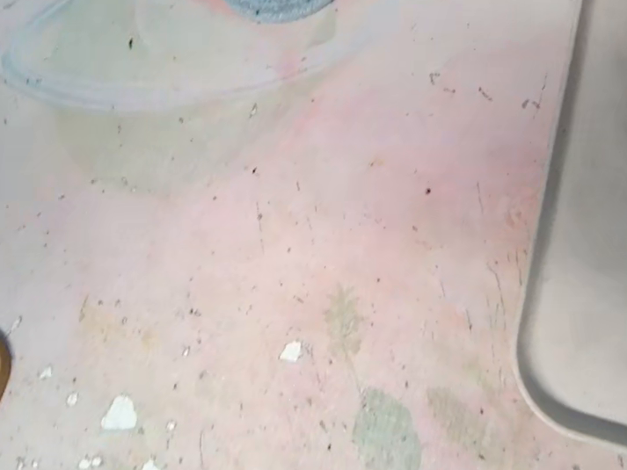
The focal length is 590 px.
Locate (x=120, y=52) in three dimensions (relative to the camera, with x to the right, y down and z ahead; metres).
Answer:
(-0.123, -0.113, 0.407)

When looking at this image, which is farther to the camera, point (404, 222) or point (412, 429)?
point (404, 222)

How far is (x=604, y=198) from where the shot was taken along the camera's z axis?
11.08 inches

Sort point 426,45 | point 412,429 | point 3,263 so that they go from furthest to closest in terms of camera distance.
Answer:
point 3,263 > point 426,45 > point 412,429

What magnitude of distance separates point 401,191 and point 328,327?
0.08 meters

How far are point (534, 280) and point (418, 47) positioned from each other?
143 millimetres

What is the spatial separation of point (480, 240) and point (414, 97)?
87mm

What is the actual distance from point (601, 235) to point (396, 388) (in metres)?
0.12

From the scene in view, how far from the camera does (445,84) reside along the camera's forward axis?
0.33 meters

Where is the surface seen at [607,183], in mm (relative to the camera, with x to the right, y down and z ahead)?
(149, -24, 282)

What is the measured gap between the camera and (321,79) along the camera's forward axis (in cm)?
35.4

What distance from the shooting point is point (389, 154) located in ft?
1.07

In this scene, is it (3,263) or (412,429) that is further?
(3,263)

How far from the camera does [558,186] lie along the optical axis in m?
0.29

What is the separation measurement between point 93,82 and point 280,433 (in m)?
0.25

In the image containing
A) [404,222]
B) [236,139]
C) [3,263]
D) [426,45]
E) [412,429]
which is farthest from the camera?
[3,263]

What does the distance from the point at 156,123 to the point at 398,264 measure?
178mm

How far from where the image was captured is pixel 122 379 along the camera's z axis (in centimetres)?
34.6

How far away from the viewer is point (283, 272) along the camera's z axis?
0.33 metres

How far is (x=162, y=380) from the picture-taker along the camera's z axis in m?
0.34

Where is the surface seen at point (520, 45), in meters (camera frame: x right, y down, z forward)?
(0.117, -0.099, 0.318)

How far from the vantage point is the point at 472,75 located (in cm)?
32.3

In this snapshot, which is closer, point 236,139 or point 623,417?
point 623,417
